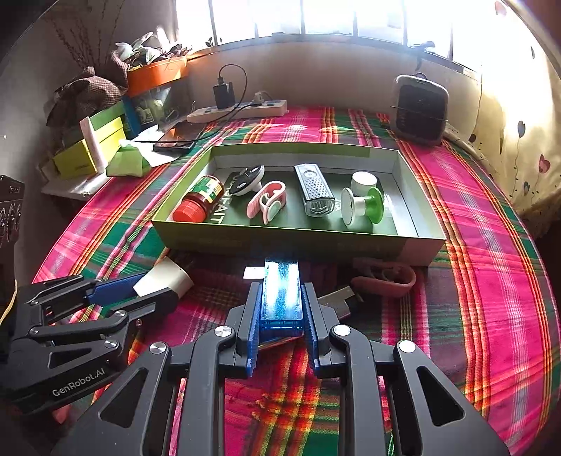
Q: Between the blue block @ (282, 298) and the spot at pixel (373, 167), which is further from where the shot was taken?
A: the spot at pixel (373, 167)
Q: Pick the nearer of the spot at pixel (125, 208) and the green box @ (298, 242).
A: the green box @ (298, 242)
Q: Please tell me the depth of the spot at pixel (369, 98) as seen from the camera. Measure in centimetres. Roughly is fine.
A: roughly 45 cm
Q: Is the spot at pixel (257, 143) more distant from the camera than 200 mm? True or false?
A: true
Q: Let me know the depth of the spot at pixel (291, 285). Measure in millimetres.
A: roughly 120 mm
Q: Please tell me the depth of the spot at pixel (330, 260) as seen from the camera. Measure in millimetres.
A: roughly 160 mm
